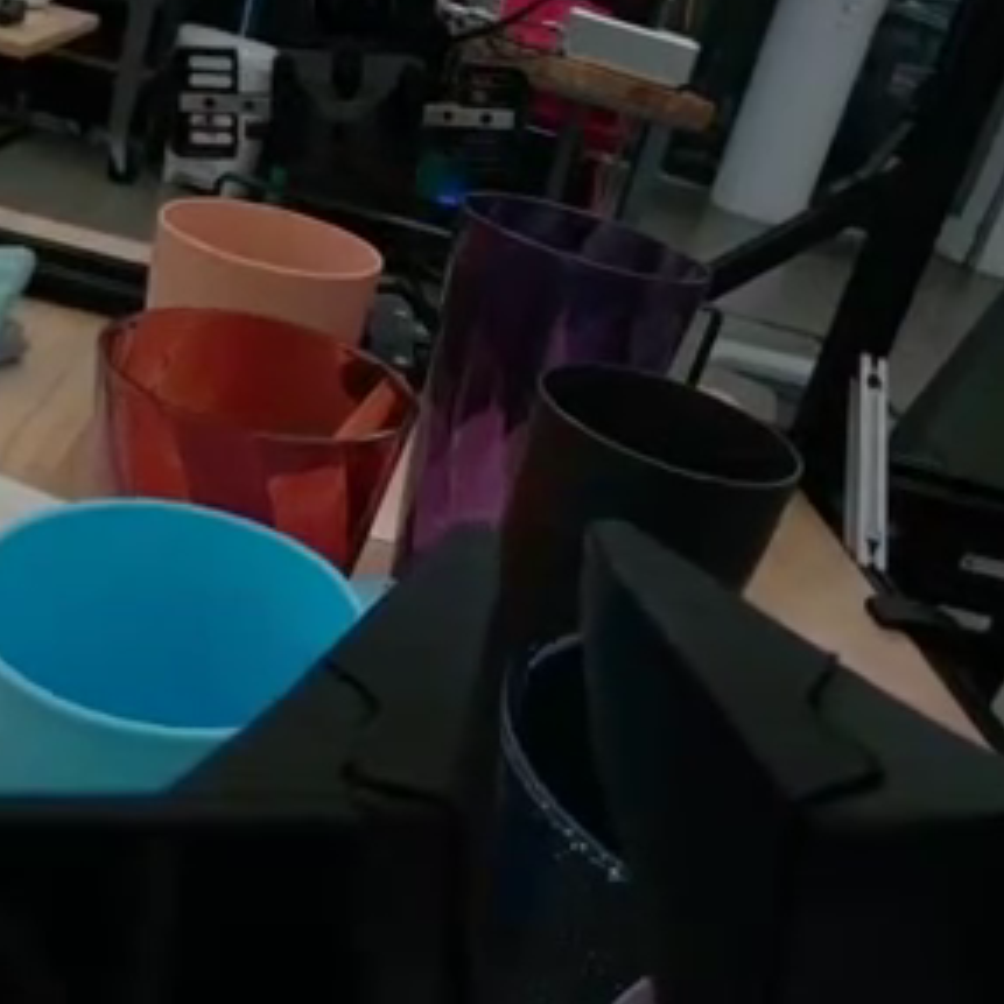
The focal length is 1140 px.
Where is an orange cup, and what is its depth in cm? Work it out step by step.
Pixel: (271, 285)
Edge pixels: (156, 246), (377, 287)
Apparent span = √((377 - 156)² + (287 - 246)²) = 225 px
Real span ≈ 7.4 cm
Depth = focal length × real span / apparent span = 1140 × 7.4 / 225 = 37.5 cm
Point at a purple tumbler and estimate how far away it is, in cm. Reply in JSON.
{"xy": [571, 292], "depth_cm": 36.7}
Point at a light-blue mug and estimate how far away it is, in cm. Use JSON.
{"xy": [152, 610], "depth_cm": 28.1}
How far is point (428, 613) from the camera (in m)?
0.08
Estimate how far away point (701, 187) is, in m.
5.38
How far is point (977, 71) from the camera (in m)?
0.72
